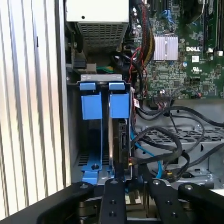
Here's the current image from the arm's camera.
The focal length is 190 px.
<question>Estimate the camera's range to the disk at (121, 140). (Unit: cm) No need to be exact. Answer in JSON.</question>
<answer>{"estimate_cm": 21}</answer>
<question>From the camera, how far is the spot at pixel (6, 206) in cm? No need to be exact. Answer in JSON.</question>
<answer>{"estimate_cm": 36}</answer>
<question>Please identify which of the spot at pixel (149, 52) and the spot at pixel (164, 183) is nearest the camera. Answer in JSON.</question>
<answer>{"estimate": "spot at pixel (164, 183)"}</answer>
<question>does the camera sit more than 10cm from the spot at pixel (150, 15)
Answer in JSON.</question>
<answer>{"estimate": true}</answer>
